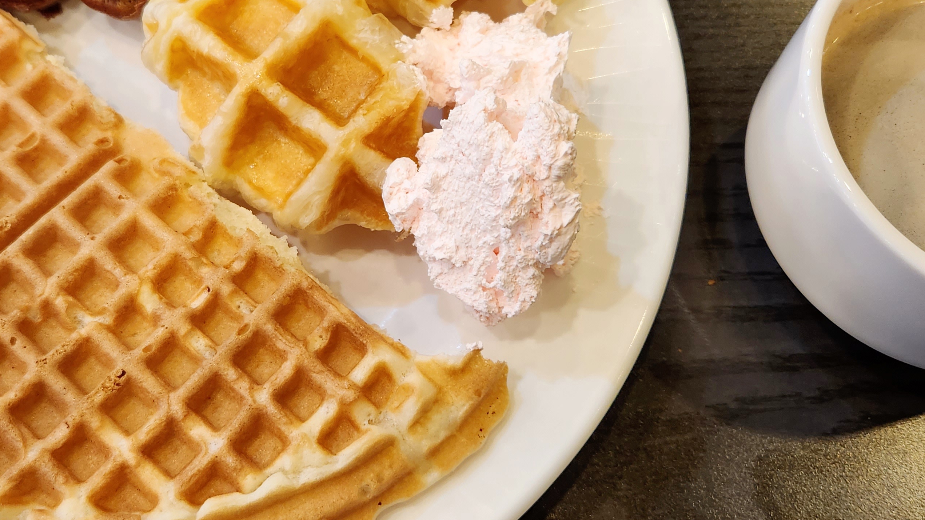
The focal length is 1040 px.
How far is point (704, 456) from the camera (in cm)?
24.4
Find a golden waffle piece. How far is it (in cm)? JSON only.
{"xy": [50, 324], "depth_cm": 24.2}
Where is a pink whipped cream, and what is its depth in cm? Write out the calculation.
Pixel: (489, 162)
Endpoints: (489, 322), (492, 22)
Apparent size = √((492 - 489)² + (322 - 22)²) = 300 px
Physical size ≈ 6.5 cm
Distance from the camera = focal length · physical size / apparent size = 1040 · 6.5 / 300 = 22.5 cm
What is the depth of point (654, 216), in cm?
24.0
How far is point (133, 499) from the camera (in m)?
0.23
